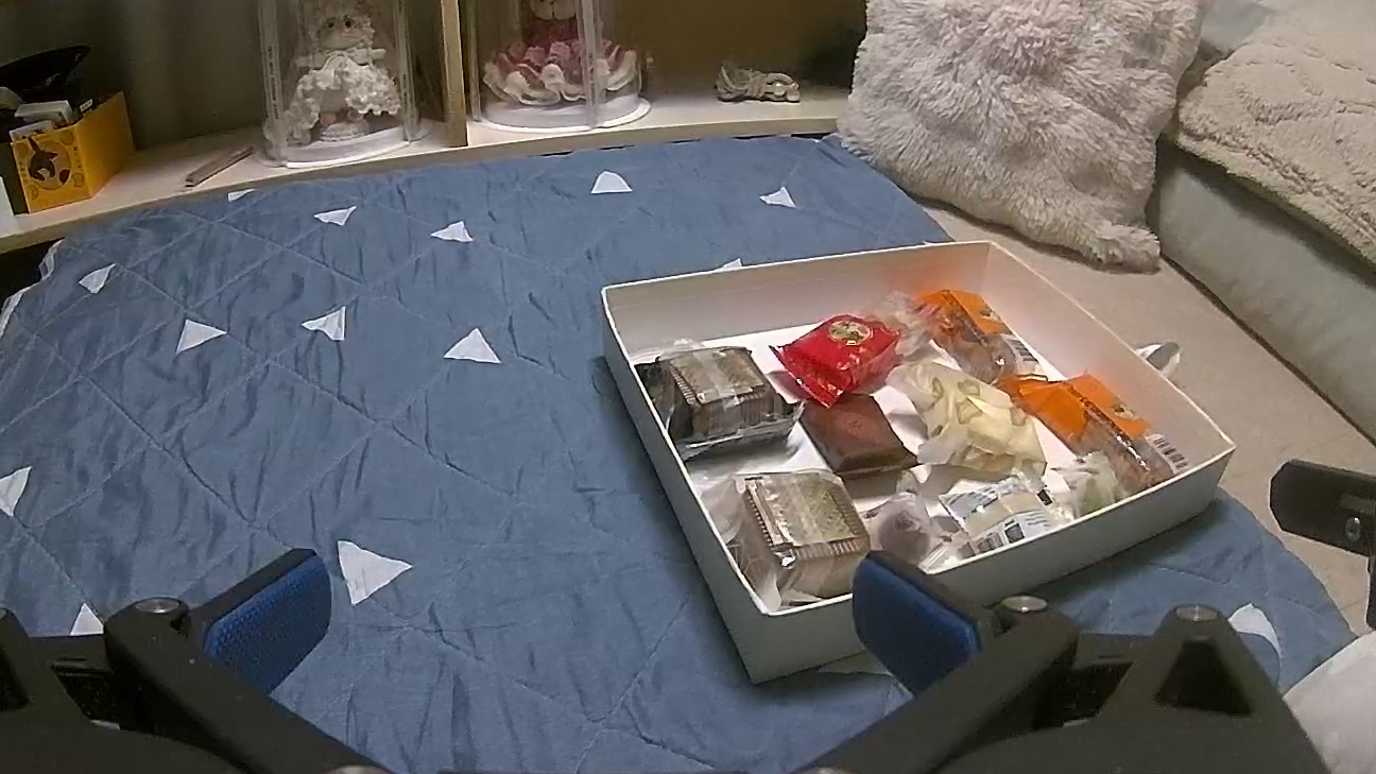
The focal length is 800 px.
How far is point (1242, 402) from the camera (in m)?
0.50
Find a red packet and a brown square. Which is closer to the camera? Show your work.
Red packet: pixel (838, 353), depth: about 48.3 cm
Brown square: pixel (857, 431), depth: about 43.6 cm
Comparison: 43.6 < 48.3
Answer: brown square
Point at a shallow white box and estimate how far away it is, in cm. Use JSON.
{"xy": [995, 261], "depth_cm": 56.5}
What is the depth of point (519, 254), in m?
0.63
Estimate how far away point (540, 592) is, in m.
0.37
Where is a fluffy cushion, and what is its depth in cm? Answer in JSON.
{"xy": [1018, 45], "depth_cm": 62.5}
